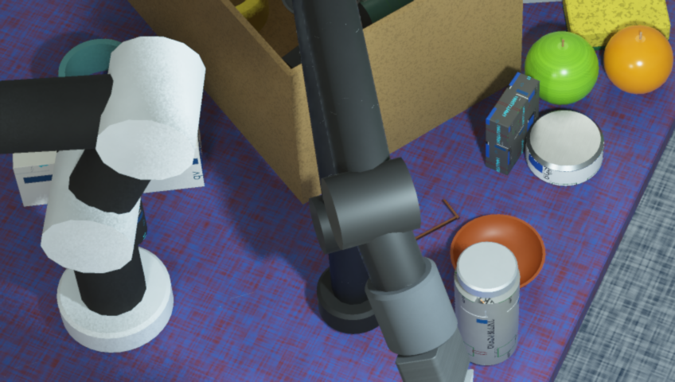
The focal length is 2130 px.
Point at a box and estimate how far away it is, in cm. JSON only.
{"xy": [511, 123], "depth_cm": 228.6}
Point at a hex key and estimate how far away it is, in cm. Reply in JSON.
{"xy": [442, 224], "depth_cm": 231.3}
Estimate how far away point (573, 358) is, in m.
3.202
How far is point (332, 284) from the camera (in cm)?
221.8
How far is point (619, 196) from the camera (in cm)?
232.8
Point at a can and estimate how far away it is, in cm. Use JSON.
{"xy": [564, 148], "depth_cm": 232.7}
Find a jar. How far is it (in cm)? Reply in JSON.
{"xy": [487, 302], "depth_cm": 210.9}
